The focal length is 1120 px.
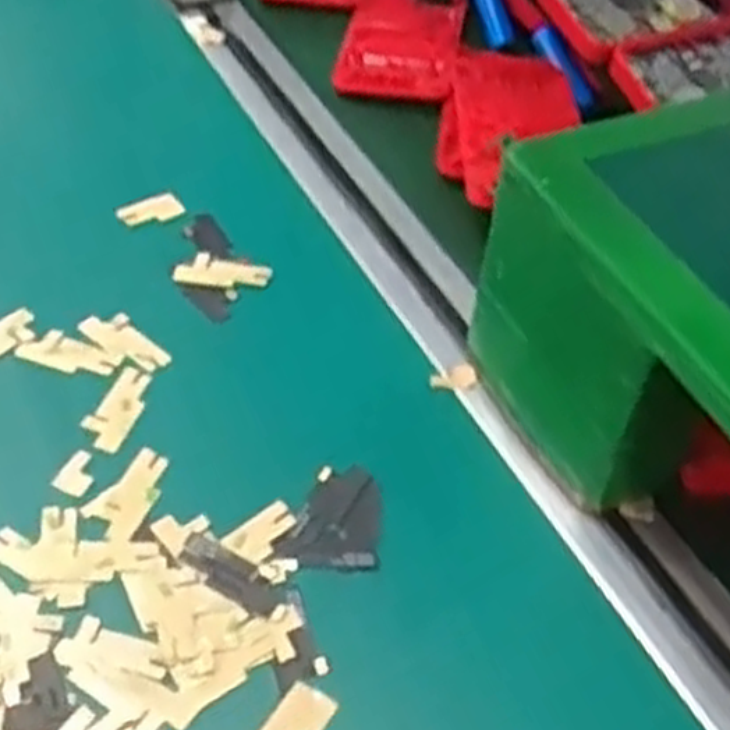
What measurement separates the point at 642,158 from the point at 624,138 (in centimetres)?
1.1

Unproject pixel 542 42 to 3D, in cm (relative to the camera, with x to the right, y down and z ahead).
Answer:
(9.4, -17.1, 59.0)

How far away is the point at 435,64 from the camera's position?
1.950 ft

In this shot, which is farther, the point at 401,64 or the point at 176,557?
the point at 401,64

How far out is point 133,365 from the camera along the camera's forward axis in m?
0.44

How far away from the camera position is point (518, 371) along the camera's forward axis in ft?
1.40

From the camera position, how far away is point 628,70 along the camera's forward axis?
21.67 inches

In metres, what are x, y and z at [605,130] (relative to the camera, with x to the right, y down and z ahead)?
(0.086, -0.084, 0.396)

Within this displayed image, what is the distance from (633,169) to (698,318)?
84 millimetres

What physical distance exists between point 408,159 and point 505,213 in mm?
202

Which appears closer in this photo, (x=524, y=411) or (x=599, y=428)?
(x=599, y=428)

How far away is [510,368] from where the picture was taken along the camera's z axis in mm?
432

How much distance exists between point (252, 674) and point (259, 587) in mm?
32

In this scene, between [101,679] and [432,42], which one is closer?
[101,679]

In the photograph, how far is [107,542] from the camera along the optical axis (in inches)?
15.17

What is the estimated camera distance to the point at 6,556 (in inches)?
15.04

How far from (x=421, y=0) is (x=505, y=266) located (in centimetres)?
28.9

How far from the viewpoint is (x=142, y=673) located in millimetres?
355

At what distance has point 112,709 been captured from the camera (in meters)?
0.35

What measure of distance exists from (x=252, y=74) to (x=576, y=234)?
292mm

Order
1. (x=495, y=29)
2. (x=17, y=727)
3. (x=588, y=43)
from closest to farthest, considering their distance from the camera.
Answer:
(x=17, y=727), (x=588, y=43), (x=495, y=29)

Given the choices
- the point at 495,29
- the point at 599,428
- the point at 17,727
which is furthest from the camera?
the point at 495,29

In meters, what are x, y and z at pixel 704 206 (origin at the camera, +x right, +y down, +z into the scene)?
(0.117, -0.055, 0.384)
